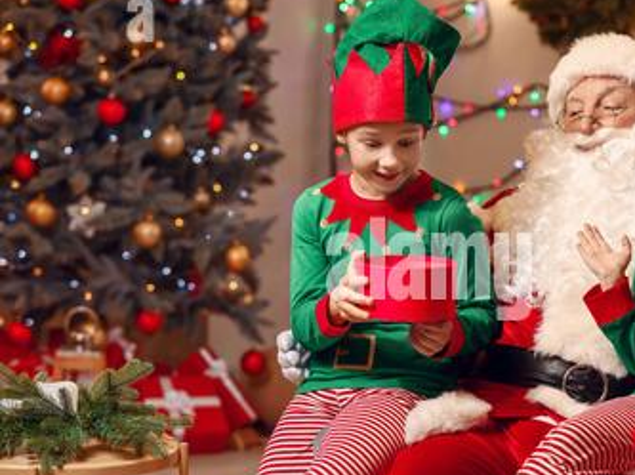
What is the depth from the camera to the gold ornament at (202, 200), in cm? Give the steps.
Edges: (202, 186), (202, 211)
Actual size parallel to the image plane ≈ 8.6 cm
Size in pixels = 211 - 186 = 25 px
Focal length ≈ 1380 px
Distance = focal length × actual size / size in pixels = 1380 × 8.6 / 25 = 474.7 cm
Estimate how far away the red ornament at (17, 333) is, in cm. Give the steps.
Edges: (6, 333), (32, 333)
Actual size parallel to the image plane ≈ 8.6 cm
Size in pixels = 32 - 6 = 26 px
Distance = focal length × actual size / size in pixels = 1380 × 8.6 / 26 = 456.5 cm
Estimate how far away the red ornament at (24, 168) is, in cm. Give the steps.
Edges: (24, 153), (24, 181)
Actual size parallel to the image plane ≈ 9.3 cm
Size in pixels = 181 - 153 = 28 px
Distance = focal length × actual size / size in pixels = 1380 × 9.3 / 28 = 458.4 cm
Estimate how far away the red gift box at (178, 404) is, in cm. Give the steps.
Edges: (153, 373), (223, 451)
Actual size parallel to the image plane ≈ 36.7 cm
Size in pixels = √((223 - 153)² + (451 - 373)²) = 105 px
Distance = focal length × actual size / size in pixels = 1380 × 36.7 / 105 = 482.3 cm
